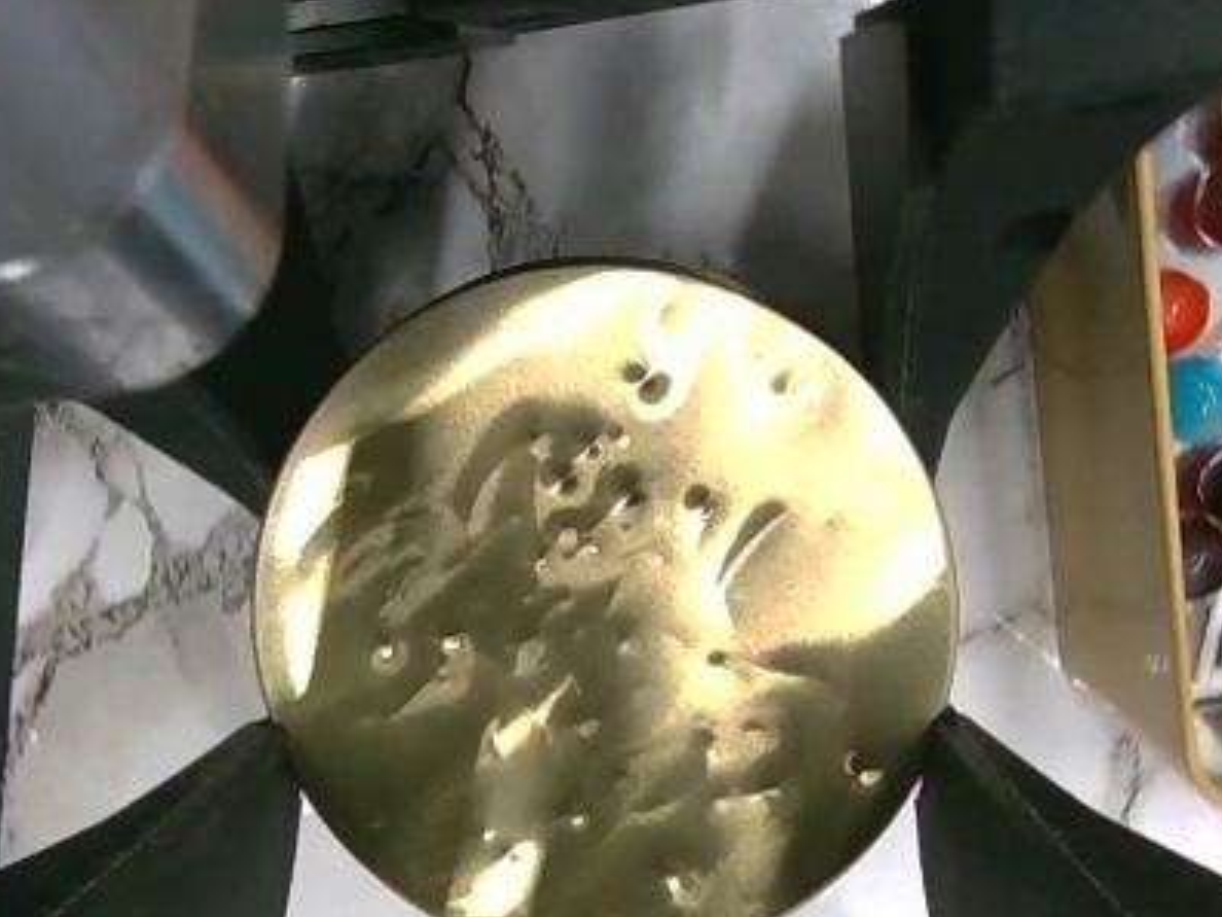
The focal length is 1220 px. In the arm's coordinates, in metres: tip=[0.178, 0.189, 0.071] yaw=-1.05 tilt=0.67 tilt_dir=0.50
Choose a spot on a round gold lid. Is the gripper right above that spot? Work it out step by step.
Round gold lid: at (606, 619)
Where the gripper would land: (610, 747)
Offset right in the picture: about 0.000 m
Offset up in the picture: about 0.018 m
Picture right, in the arm's axes = (cos(yaw), sin(yaw)) = (cos(-1.05), sin(-1.05)) = (0.498, -0.867)
Picture up, in the arm's axes = (-sin(yaw), cos(yaw)) = (0.867, 0.498)
Move = offset right * picture right + offset up * picture up = 0.000 * (0.498, -0.867) + 0.018 * (0.867, 0.498) = (0.016, 0.009) m
New position = tip + move = (0.178, 0.189) + (0.016, 0.009) = (0.194, 0.198) m
Distance to move = sqrt(0.016^2 + 0.009^2) = 0.018 m
Lined up (within 0.02 m)? 0.018 < 0.02, so yes
